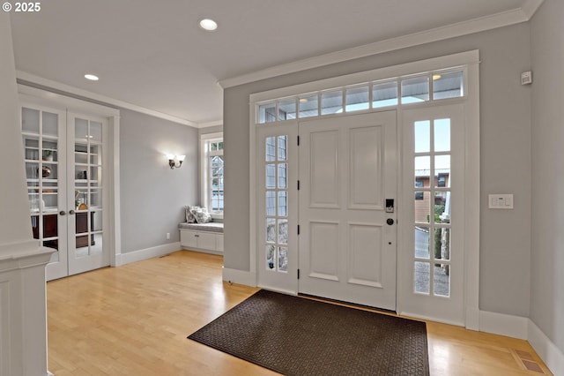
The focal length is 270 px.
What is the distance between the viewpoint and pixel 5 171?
1.40 metres

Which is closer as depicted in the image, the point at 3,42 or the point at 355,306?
the point at 3,42

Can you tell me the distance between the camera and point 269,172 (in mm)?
3396

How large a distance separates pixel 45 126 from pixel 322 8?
13.0ft

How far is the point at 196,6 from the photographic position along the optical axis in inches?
85.3

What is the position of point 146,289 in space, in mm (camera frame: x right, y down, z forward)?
(-1717, 1292, 3371)

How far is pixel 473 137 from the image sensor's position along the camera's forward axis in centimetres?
239

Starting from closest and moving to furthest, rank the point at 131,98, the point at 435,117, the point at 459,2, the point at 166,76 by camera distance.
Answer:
the point at 459,2, the point at 435,117, the point at 166,76, the point at 131,98

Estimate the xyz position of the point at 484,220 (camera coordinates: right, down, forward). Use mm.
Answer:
(1810, 288, 2377)

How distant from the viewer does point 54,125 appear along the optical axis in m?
3.77

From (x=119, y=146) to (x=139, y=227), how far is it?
4.76 ft

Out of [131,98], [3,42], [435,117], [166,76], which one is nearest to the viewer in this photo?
[3,42]

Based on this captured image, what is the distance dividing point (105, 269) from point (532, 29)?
5.88 m

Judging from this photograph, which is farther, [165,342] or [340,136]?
[340,136]

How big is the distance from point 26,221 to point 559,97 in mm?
3446

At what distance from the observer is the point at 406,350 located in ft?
6.86

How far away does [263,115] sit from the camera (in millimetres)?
3482

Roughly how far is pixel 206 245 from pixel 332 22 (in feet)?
14.1

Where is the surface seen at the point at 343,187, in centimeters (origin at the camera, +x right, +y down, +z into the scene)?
(68, 0, 295)

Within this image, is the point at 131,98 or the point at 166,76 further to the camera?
the point at 131,98

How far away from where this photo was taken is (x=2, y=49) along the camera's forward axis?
1.39 meters

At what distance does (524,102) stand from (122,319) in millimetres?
4163

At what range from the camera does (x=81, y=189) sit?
4.07m
